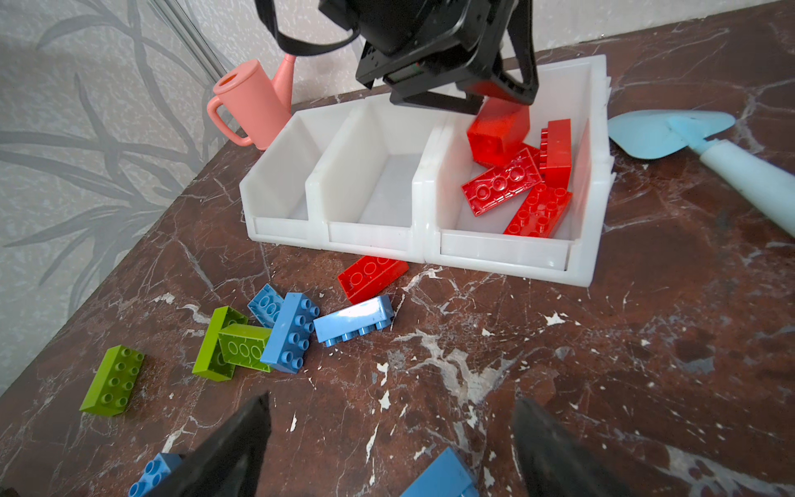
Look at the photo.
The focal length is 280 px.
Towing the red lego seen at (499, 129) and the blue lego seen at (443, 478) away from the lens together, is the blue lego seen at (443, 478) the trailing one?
yes
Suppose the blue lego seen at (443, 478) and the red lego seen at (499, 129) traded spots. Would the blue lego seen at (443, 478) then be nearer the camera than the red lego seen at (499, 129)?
no
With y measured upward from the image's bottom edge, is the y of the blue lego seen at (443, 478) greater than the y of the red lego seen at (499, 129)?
no
